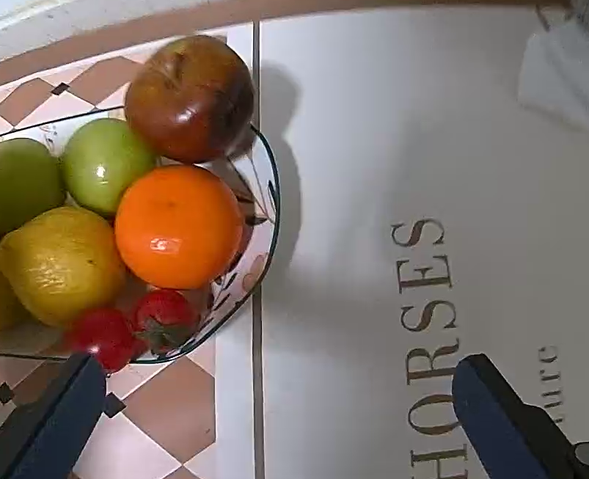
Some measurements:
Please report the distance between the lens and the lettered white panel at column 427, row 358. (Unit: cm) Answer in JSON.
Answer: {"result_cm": 20.9}
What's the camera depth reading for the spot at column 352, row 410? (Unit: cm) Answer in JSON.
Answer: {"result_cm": 20.5}
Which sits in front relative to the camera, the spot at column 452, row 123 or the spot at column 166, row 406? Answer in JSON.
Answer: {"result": "spot at column 166, row 406"}
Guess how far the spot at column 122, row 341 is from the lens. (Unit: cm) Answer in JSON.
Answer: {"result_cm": 18.2}
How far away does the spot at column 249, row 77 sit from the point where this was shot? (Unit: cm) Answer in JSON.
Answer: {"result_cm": 20.3}
